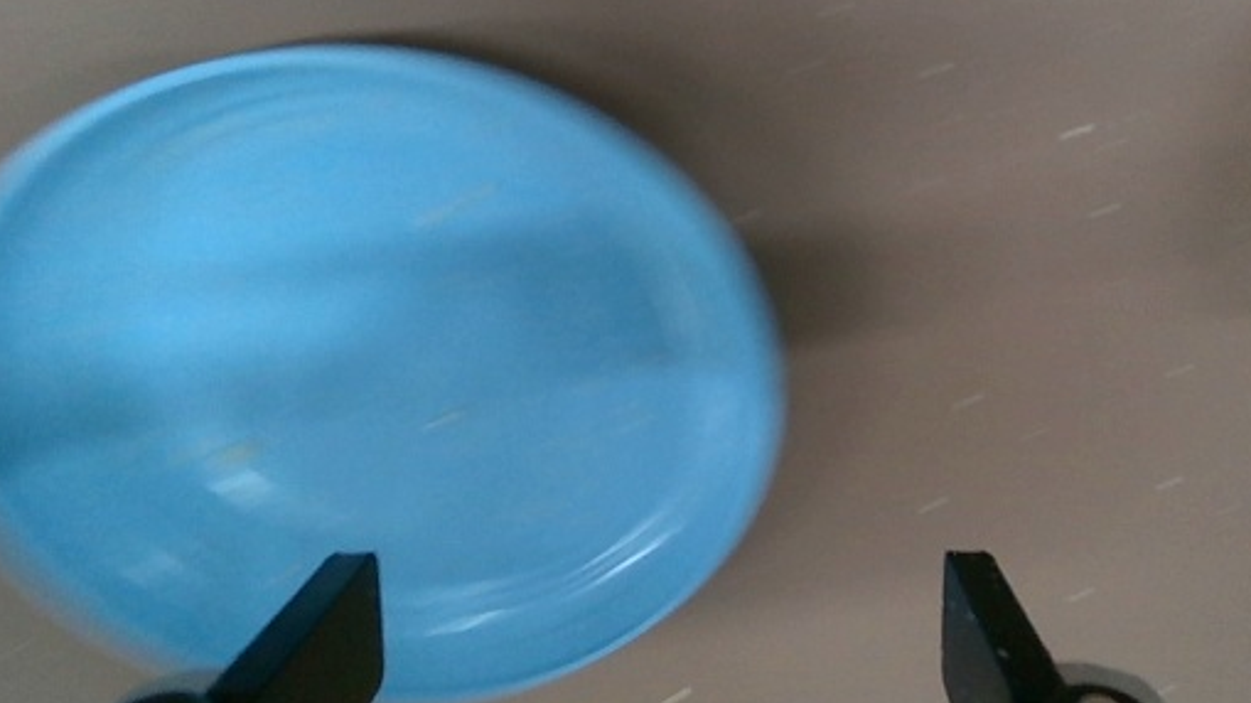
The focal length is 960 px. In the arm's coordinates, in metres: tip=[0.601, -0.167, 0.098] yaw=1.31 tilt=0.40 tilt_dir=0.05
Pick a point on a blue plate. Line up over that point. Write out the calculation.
Blue plate: at (293, 306)
Going straight down, the gripper lands at: (635, 279)
Gap right in the picture ≈ -0.090 m
Gap up in the picture ≈ -0.001 m
Picture right, in the arm's axes = (cos(yaw), sin(yaw)) = (cos(1.31), sin(1.31)) = (0.258, 0.966)
Picture up, in the arm's axes = (-sin(yaw), cos(yaw)) = (-0.966, 0.258)
Move = gap right × picture right + gap up × picture up = -0.090 × (0.258, 0.966) + (-0.001) × (-0.966, 0.258) = (-0.022, -0.087) m
Goal = tip + move = (0.601, -0.167) + (-0.022, -0.087) = (0.579, -0.254) m
Distance to move = √((-0.022)² + (-0.087)²) = 0.090 m
Lined up before moving (within 0.02 m)? 0.090 ≥ 0.02, so no
